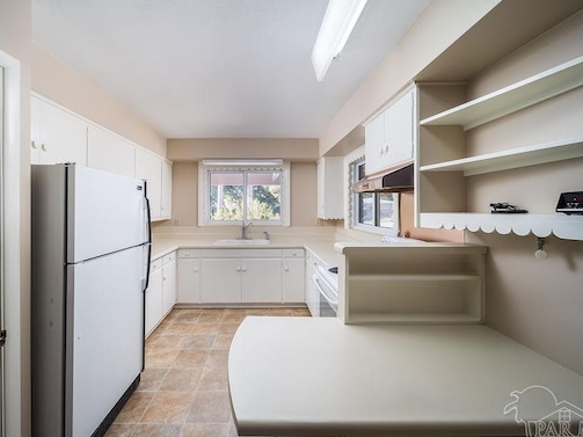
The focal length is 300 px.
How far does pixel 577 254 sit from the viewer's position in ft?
3.77

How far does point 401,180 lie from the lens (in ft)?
5.78

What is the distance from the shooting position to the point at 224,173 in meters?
4.55

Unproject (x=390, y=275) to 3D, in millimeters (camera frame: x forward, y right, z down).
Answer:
(1583, 495, 292)

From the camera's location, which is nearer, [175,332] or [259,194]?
[175,332]

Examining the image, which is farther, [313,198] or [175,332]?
[313,198]

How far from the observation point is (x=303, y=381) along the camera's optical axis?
3.36ft

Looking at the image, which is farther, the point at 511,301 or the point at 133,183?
the point at 133,183

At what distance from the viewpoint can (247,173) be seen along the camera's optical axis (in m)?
4.58

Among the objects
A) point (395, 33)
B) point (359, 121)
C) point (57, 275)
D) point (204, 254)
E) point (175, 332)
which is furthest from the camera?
point (204, 254)

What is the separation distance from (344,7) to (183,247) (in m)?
3.30

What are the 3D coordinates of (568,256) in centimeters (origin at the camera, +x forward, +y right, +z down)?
(118, 99, 14)

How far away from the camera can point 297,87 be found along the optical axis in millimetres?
2475

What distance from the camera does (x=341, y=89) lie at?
2540 mm

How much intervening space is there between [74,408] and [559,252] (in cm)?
228

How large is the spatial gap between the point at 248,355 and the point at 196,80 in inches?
80.3

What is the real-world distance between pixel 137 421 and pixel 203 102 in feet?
8.45

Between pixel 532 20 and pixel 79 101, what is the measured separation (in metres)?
2.63

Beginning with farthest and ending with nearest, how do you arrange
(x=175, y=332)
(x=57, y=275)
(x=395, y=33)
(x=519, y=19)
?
(x=175, y=332), (x=395, y=33), (x=57, y=275), (x=519, y=19)

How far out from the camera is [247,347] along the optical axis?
4.06 ft

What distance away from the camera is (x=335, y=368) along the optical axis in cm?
112

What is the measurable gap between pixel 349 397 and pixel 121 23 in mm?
2065

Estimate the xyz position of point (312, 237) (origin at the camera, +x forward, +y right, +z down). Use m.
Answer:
(4.64, 0.29, 0.29)
